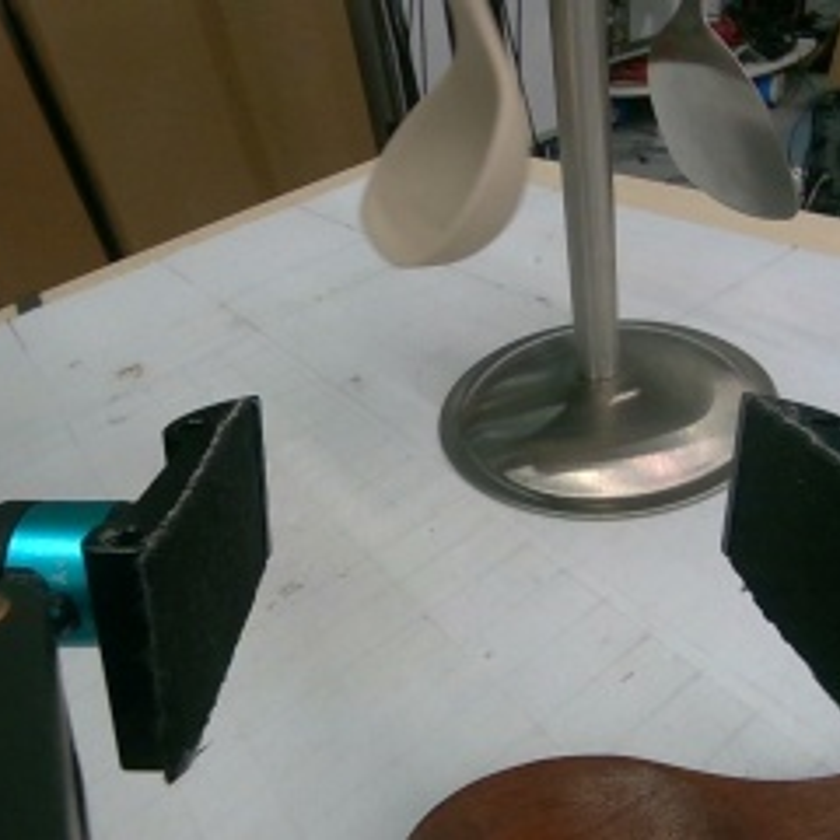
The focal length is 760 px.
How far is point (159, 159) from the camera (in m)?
1.824
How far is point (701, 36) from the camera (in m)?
0.277
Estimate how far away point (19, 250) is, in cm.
182.1
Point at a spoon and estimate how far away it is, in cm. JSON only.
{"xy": [442, 197], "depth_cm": 28.8}
